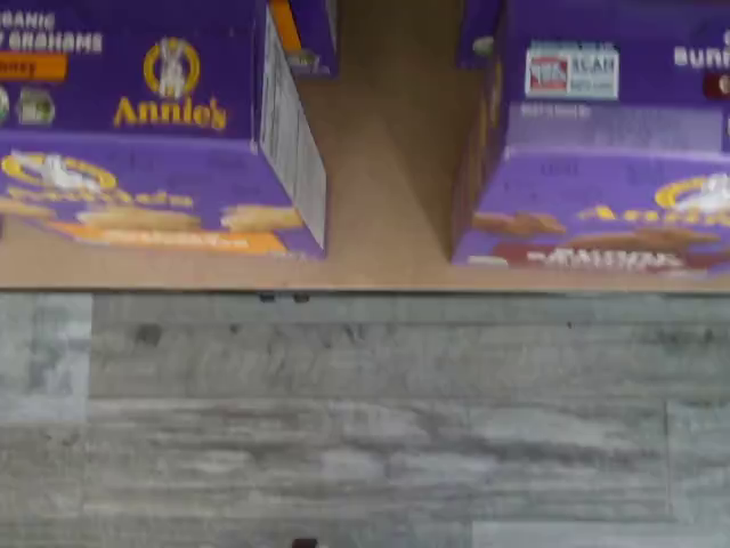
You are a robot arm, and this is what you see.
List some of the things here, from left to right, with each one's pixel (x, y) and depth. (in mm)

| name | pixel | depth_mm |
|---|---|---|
| purple cracker box | [159, 122] | 192 |
| purple cracker box | [308, 29] | 344 |
| purple cracker box | [480, 17] | 339 |
| purple cracker box | [600, 138] | 186 |

